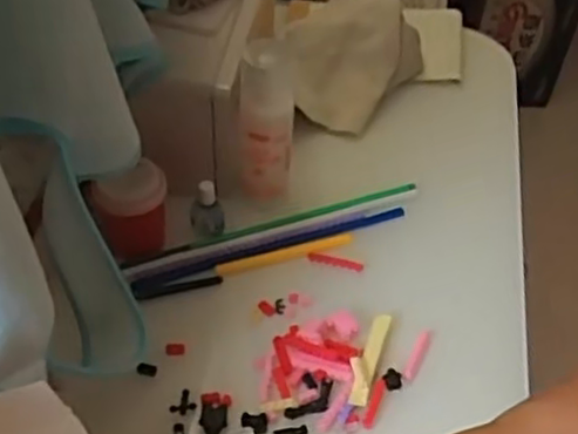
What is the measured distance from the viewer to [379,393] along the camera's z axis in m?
0.601

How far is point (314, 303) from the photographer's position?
0.659 m

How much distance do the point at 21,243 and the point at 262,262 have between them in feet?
1.027

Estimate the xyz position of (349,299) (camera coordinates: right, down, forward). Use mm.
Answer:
(50, 71, 666)

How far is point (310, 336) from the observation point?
61.9 cm

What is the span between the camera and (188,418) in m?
0.573

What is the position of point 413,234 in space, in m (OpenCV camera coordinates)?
(0.111, 0.018, 0.731)

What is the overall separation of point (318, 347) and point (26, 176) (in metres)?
0.273

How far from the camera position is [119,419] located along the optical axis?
1.860 ft

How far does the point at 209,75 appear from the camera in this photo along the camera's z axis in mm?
686

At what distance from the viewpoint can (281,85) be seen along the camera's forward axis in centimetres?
66.9

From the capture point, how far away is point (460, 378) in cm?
61.3

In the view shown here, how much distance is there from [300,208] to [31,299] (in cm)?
35.5

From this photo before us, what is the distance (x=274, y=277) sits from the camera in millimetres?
680

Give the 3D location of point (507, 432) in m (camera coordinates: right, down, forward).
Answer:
(0.082, 0.082, 0.296)
